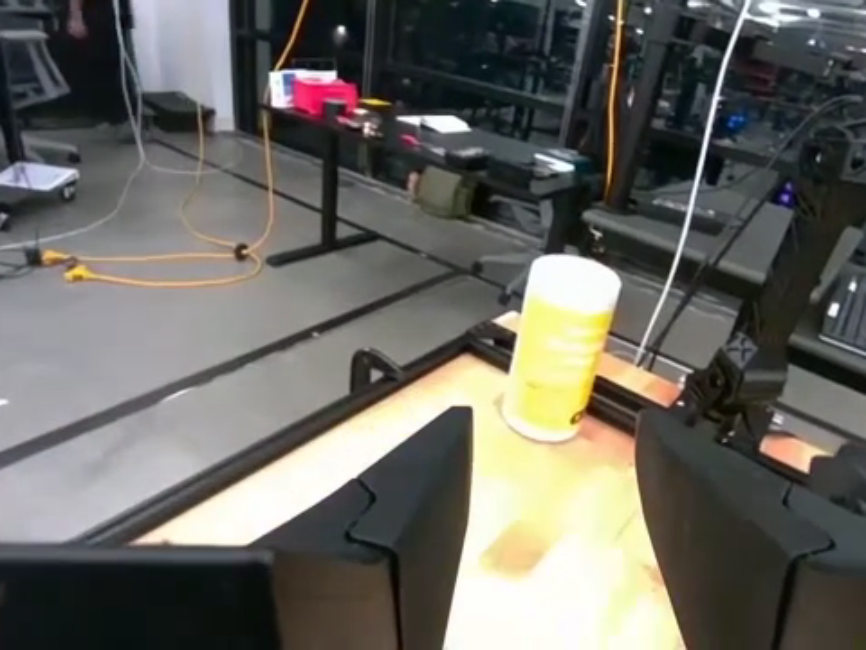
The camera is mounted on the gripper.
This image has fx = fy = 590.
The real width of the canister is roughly 10 centimeters.
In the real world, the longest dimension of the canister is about 24 centimeters.
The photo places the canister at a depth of 68 centimeters.
